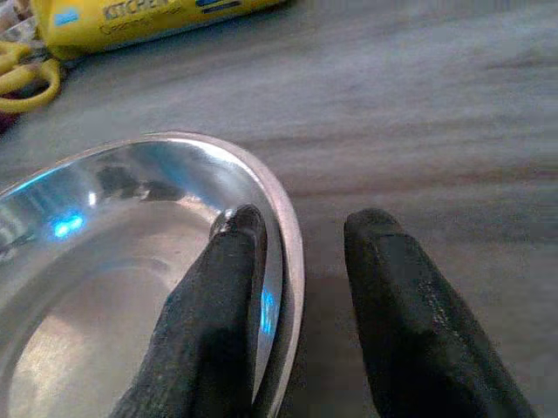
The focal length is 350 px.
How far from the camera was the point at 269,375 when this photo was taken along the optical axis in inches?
2.66

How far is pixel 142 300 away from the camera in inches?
5.71

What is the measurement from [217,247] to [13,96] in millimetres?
306

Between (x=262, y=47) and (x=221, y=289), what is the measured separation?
211 millimetres

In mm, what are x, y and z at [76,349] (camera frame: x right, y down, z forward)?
(-79, 57, 137)

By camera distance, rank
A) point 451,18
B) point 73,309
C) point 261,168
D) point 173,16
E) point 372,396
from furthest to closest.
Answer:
point 173,16 > point 451,18 > point 73,309 > point 261,168 > point 372,396

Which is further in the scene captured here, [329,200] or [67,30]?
[67,30]

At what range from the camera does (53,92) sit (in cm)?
27.7

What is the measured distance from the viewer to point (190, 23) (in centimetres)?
28.5

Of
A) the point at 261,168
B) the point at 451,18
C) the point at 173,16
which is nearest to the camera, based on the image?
the point at 261,168

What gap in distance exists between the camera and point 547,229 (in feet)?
0.34

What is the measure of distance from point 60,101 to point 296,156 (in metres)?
0.22

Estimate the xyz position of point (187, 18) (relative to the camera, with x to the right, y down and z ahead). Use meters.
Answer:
(-0.073, -0.149, 0.281)

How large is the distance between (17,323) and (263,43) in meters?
0.21

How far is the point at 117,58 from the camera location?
0.29m

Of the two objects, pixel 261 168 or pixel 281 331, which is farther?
pixel 261 168

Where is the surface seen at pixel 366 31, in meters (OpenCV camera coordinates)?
(0.053, -0.105, 0.212)

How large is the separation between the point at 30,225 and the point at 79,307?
0.04 metres

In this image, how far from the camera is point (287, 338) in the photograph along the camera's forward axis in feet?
0.22

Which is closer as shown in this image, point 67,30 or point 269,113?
point 269,113

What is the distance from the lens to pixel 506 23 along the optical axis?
17.9cm

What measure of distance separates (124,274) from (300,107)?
11.5cm

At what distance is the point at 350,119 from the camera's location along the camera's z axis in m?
0.16
